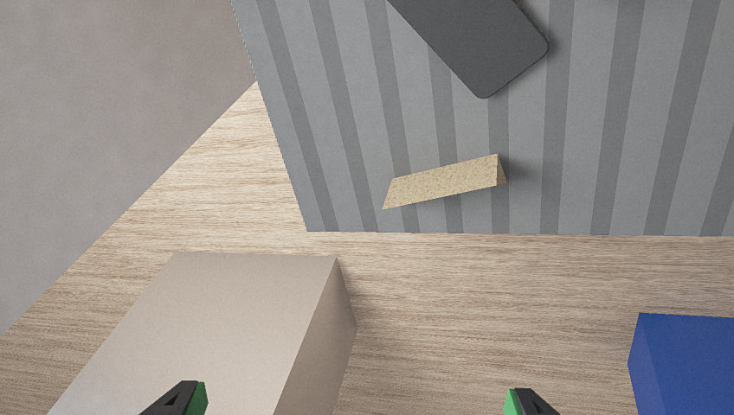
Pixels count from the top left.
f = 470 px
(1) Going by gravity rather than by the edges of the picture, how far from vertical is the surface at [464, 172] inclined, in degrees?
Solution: About 0 degrees
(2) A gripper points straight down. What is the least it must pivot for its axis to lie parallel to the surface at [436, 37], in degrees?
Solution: About 90 degrees
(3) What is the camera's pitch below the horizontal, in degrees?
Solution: About 49 degrees
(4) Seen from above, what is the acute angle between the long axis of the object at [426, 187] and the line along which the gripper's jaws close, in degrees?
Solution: About 26 degrees
